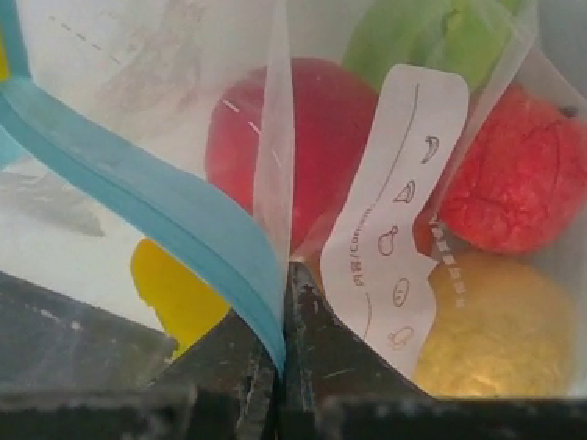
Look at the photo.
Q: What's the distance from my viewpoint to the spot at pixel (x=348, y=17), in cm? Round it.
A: 33 centimeters
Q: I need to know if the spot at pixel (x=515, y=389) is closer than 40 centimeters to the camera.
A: yes
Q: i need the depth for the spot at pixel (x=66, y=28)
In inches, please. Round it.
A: 16 inches
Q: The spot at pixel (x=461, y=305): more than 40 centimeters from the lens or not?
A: no
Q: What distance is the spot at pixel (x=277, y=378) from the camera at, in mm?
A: 86 millimeters
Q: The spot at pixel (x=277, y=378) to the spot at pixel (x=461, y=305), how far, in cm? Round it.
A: 20 centimeters
